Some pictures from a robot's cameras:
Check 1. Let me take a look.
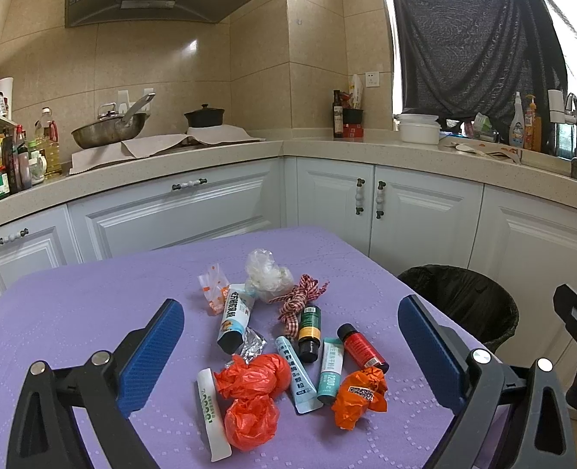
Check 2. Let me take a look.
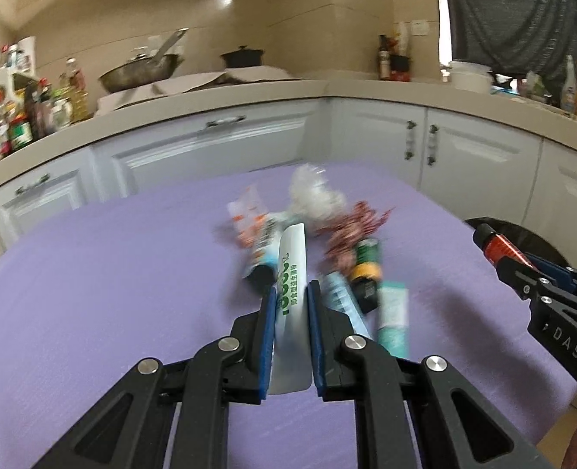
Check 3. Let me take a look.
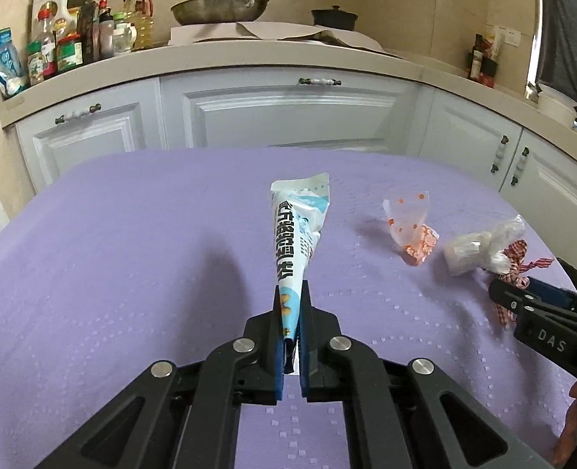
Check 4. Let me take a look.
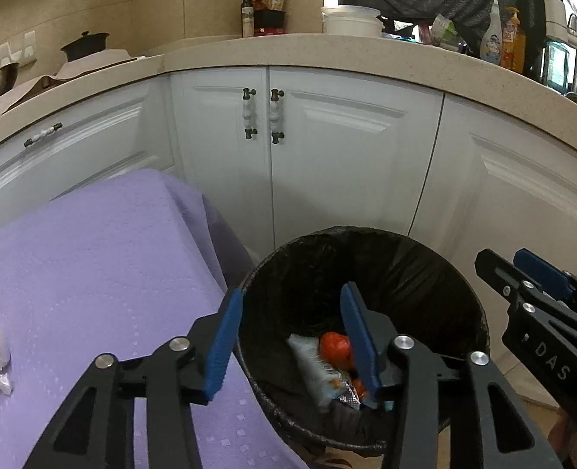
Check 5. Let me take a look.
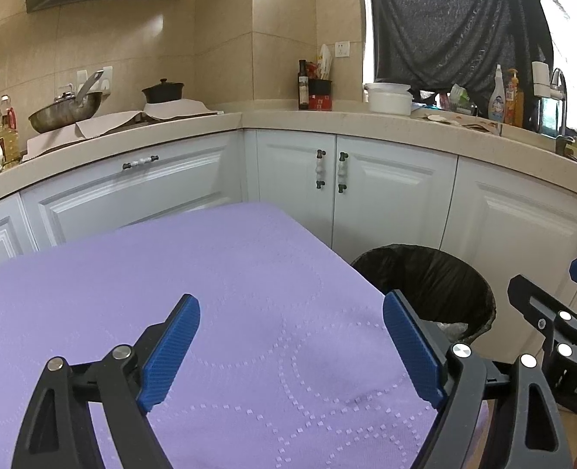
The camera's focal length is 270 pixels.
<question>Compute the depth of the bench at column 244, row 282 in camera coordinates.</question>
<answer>12.1 inches</answer>
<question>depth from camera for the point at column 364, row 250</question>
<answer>30.9 inches</answer>
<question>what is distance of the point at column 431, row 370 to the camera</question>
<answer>2.6 inches</answer>
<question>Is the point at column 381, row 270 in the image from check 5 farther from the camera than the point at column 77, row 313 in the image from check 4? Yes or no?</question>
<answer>yes</answer>
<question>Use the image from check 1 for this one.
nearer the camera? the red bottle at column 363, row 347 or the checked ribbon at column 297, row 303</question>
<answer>the red bottle</answer>
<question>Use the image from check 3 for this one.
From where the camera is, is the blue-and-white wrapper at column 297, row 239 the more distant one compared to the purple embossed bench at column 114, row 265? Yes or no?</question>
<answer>no</answer>
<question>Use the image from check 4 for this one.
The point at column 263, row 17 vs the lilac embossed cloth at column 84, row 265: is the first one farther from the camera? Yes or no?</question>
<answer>yes</answer>
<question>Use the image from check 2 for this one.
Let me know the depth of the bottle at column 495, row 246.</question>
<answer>6.0 inches</answer>
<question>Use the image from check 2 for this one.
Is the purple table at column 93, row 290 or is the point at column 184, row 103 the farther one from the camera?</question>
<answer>the point at column 184, row 103</answer>
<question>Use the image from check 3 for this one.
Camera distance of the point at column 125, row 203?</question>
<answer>10.2 inches</answer>
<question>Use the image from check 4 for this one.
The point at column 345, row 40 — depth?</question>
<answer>12.6 inches</answer>
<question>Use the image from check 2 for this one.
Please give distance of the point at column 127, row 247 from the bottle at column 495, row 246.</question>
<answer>15.0 inches</answer>
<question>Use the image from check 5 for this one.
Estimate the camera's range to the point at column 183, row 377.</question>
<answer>7.4 inches</answer>
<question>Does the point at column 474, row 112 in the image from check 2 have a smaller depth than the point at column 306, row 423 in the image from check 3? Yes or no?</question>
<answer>no</answer>
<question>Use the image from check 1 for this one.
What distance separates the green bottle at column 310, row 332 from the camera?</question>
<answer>10.4 inches</answer>
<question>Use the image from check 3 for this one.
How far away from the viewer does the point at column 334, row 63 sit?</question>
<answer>22.6 inches</answer>
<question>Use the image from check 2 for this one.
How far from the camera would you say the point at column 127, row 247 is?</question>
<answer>11.4 inches</answer>
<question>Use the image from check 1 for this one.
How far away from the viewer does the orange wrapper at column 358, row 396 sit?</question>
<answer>6.8 inches</answer>
